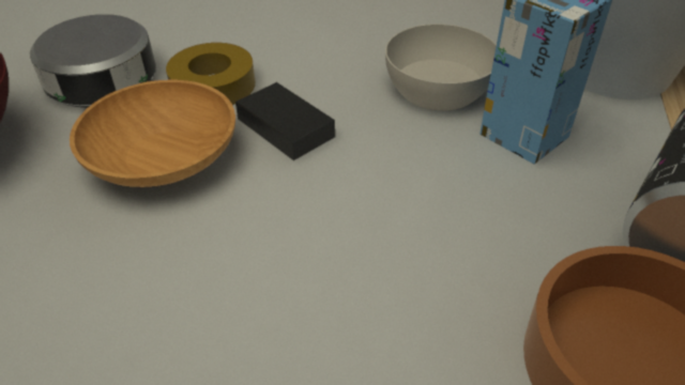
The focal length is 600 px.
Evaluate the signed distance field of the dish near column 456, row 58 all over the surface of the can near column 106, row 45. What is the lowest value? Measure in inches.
7.0 in
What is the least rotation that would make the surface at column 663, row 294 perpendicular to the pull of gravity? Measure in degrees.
87°
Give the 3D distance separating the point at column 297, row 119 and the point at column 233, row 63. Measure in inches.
3.3 in
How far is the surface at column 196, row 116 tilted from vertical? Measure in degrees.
55°
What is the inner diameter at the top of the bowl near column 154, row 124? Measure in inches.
3.8 in
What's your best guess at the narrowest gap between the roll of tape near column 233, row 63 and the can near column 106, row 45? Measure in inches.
0.6 in
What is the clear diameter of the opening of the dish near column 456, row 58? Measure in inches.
3.2 in
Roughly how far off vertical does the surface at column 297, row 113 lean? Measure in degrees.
90°
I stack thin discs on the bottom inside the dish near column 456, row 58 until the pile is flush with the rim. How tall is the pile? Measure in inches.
1.0 in
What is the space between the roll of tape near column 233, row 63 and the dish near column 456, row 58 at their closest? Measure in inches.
3.9 in
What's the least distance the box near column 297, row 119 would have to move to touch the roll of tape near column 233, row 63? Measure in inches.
0.7 in
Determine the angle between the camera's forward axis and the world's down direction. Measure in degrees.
47°
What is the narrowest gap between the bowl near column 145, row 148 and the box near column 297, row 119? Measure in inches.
0.5 in
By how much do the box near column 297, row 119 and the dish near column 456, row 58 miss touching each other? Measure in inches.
2.3 in
